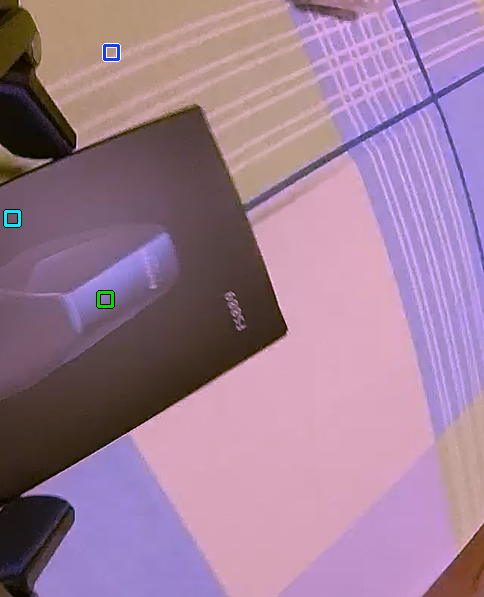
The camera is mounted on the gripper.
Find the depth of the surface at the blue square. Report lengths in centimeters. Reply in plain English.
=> The surface at the blue square lies at roughly 17.8 centimeters from the camera.
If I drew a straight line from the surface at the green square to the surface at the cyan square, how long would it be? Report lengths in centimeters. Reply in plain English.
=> The estimated distance from the surface at the cyan square to the surface at the green square is 3.2 centimeters.
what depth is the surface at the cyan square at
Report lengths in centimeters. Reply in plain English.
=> By my estimate, the surface at the cyan square is 12.9 centimeters from the camera.
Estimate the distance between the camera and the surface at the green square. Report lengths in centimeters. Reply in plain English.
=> From the viewpoint of this photo, the surface at the green square is 14.3 centimeters away.
